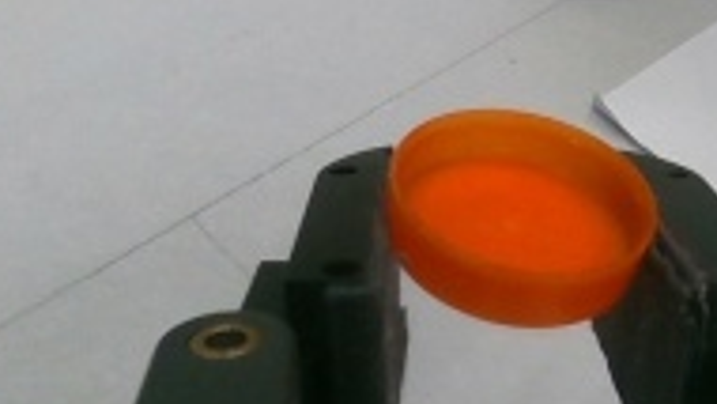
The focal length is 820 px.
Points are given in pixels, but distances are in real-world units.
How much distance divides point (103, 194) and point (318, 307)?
0.378 ft

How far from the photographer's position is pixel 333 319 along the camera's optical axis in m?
0.079

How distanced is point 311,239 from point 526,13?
0.537 feet

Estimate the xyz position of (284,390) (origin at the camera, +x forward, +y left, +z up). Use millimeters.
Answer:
(68, 6, -16)

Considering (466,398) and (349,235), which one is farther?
(466,398)

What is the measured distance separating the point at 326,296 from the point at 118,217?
0.111 m

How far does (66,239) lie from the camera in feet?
0.572

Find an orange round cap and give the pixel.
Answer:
[515,217]

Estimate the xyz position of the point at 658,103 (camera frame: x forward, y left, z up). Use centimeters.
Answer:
(21.0, -7.8, 2.5)

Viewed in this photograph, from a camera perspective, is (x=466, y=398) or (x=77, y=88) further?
(x=77, y=88)

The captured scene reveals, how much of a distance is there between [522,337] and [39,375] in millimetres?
92

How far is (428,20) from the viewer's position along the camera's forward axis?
0.227m

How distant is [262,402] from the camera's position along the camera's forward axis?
67mm

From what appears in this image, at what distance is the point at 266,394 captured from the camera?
68 mm

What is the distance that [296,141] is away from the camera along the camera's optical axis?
19.5 cm

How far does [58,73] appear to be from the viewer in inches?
8.09

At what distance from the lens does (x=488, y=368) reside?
6.24 inches

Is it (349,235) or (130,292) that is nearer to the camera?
(349,235)
